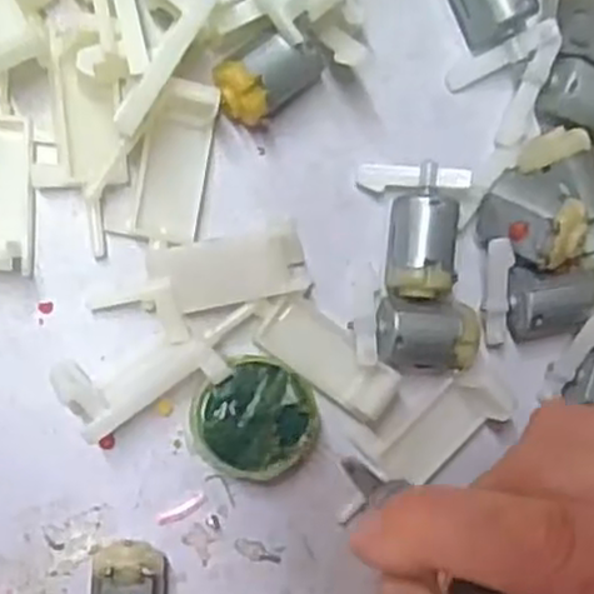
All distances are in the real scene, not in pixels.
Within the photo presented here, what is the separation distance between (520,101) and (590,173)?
0.095ft

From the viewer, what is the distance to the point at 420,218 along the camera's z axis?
0.242m

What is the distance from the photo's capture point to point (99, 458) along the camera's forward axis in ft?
0.784

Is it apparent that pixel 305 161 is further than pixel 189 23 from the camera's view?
Yes

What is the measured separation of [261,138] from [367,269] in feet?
0.154

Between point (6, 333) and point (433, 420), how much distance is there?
4.81 inches

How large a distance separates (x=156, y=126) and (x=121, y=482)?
0.098 m

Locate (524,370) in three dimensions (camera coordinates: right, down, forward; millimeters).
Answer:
(67, 22, 260)

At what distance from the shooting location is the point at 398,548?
0.559 feet

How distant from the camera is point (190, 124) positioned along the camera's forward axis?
0.789 ft

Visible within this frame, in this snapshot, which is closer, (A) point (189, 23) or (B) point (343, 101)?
(A) point (189, 23)

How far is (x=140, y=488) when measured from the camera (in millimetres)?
241

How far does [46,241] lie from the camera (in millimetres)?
238

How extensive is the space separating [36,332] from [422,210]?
0.110 metres

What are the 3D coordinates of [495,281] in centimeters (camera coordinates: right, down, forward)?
(5.5, -0.4, 24.8)

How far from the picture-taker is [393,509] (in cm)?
17.5

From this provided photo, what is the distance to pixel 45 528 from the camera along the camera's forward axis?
236mm

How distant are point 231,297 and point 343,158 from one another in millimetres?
52

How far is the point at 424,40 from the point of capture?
0.259 meters

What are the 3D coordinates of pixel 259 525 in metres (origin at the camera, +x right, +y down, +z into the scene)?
(-0.011, 0.066, 0.247)
